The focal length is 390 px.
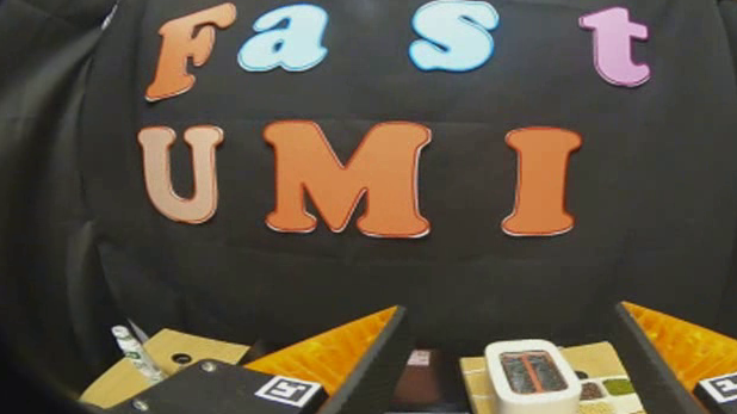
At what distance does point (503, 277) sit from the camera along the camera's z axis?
0.80 m

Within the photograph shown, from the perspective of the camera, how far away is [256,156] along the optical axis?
2.856ft

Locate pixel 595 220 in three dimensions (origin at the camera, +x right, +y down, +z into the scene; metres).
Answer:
(0.492, 0.041, 0.753)

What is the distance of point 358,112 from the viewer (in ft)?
2.68

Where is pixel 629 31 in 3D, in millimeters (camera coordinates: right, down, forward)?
(588, -491, 688)

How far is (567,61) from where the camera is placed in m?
0.73

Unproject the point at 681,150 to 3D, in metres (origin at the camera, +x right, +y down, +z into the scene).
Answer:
(0.725, -0.147, 0.694)

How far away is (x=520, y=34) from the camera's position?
74.1 cm

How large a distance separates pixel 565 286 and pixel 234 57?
997 mm

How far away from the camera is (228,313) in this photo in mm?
942

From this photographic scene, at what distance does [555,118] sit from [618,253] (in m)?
0.39

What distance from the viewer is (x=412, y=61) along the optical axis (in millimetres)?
786

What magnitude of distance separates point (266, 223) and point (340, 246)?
18.4 cm

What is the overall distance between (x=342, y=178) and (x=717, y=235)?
3.072 feet

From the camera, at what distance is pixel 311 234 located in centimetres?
86.7

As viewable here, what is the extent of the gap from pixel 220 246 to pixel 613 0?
1200mm

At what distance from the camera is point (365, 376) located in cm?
11.2

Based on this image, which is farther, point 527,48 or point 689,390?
point 527,48

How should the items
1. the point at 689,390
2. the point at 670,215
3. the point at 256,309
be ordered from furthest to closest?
the point at 256,309 → the point at 670,215 → the point at 689,390

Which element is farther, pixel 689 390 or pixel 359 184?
pixel 359 184

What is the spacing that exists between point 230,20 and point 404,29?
1.517 feet

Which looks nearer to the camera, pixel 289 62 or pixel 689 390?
pixel 689 390

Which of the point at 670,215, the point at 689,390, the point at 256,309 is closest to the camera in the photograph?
the point at 689,390
